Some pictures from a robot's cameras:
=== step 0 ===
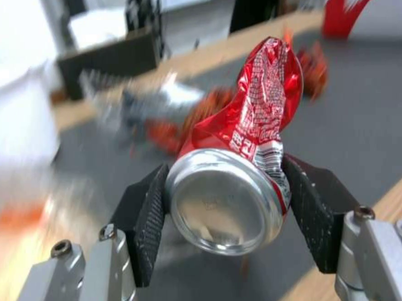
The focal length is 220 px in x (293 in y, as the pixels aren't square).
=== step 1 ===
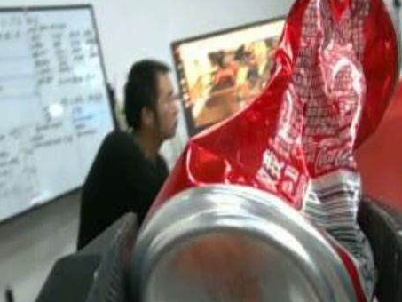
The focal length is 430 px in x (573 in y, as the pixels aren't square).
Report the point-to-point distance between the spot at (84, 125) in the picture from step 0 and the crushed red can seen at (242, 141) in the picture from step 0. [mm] 341 millimetres
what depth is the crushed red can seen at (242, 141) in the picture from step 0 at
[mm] Maybe 131 millimetres.
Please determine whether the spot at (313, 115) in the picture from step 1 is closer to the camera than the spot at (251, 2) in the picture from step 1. Yes
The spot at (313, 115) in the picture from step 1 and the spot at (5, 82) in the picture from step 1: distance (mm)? About 2568 millimetres.
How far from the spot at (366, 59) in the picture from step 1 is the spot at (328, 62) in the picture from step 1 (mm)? 15 millimetres
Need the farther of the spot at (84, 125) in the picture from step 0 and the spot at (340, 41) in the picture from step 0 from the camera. That's the spot at (340, 41) in the picture from step 0.
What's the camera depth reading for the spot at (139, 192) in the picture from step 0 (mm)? 112 millimetres, roughly.
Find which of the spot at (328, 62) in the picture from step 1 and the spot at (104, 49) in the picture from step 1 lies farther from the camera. the spot at (104, 49) in the picture from step 1
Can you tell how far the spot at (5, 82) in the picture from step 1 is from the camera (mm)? About 2422 millimetres from the camera.
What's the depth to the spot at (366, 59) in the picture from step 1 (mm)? 136 millimetres from the camera.
